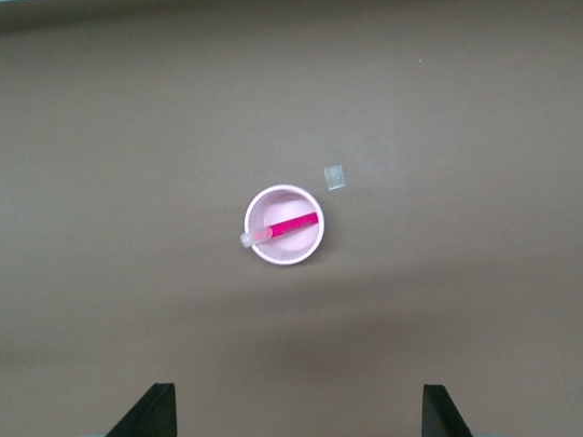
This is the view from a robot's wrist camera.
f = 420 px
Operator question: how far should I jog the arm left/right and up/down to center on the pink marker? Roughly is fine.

left: 0.07 m, then up: 0.03 m

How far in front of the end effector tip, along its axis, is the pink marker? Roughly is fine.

0.32 m

